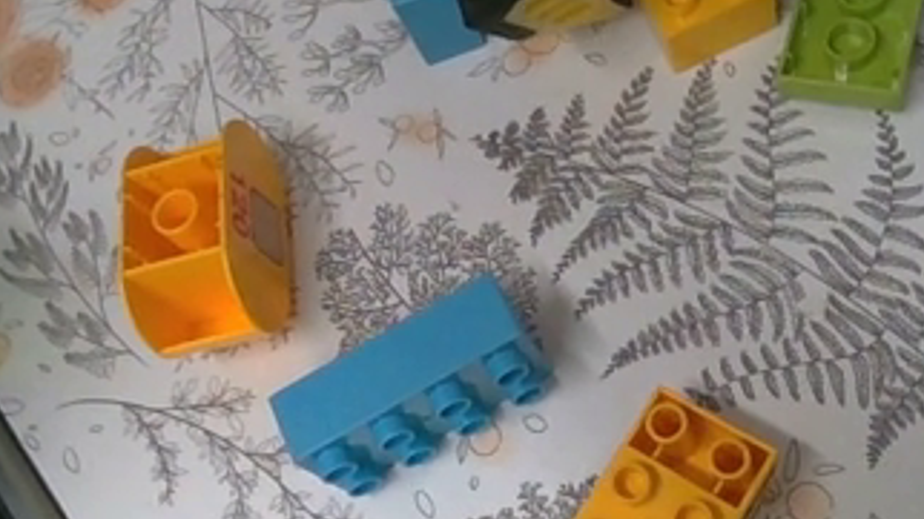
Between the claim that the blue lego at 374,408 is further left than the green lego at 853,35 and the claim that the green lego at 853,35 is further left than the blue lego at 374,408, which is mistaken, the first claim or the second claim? the second claim
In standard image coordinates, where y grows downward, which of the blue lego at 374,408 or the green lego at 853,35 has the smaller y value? the green lego
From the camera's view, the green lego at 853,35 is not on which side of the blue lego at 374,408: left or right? left
